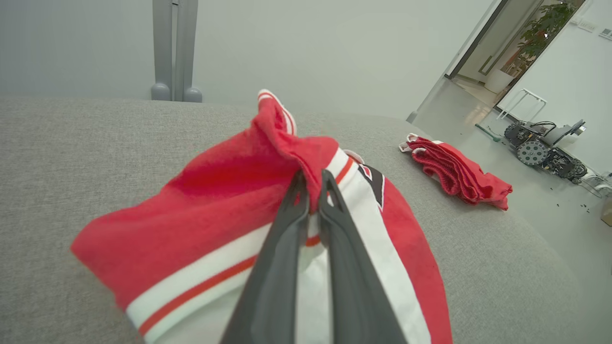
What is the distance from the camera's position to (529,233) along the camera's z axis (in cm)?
37.4

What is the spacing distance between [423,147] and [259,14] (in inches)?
17.88

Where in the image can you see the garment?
(229, 200)

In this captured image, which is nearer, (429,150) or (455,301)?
(455,301)

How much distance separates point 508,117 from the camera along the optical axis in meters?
2.986

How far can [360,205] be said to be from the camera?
138 millimetres

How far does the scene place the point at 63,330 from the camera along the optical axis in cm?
11.0

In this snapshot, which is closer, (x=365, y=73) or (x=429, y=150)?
(x=429, y=150)

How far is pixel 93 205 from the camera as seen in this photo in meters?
0.162

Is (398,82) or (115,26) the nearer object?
(115,26)

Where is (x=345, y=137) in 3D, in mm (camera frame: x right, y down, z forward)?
(63, -42, 374)

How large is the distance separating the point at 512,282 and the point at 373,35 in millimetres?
678

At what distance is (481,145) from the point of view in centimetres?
197.9

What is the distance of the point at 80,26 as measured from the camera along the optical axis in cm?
40.8

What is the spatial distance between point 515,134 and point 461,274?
102.04 inches

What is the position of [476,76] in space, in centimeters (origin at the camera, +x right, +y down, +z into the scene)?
(289.6, -150.2, 389.7)

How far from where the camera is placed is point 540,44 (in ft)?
10.244

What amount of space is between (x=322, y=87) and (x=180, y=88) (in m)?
0.411
